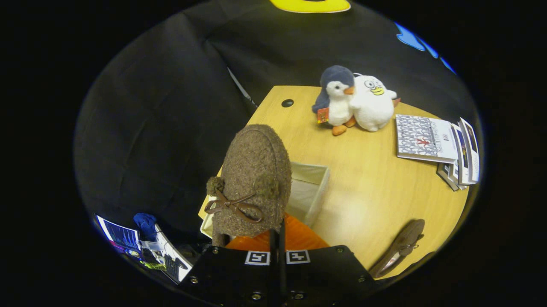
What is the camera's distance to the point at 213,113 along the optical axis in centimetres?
75.9

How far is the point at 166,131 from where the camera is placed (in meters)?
0.564

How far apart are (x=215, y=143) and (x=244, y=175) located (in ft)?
2.759

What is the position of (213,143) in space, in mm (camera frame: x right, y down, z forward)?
(-422, -115, 843)

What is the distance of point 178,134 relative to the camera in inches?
24.73

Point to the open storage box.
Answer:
(314, 181)

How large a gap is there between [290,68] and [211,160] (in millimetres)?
803

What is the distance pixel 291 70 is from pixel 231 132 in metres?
0.604

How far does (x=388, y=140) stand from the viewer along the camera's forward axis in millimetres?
374

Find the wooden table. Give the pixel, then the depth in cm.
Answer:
[367,187], 34.0 cm

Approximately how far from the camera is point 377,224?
0.273 meters

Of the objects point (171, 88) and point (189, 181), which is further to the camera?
point (189, 181)

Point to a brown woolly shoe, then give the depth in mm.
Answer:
(254, 179), 113 mm

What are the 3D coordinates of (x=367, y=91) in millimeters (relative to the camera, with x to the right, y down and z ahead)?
(265, -232, 308)

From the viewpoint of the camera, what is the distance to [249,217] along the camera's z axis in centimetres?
10.2

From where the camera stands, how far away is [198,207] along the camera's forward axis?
0.872 metres

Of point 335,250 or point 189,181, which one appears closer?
point 335,250

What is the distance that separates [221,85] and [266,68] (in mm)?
305

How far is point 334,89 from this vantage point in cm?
31.1

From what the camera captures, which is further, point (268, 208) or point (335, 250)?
point (268, 208)
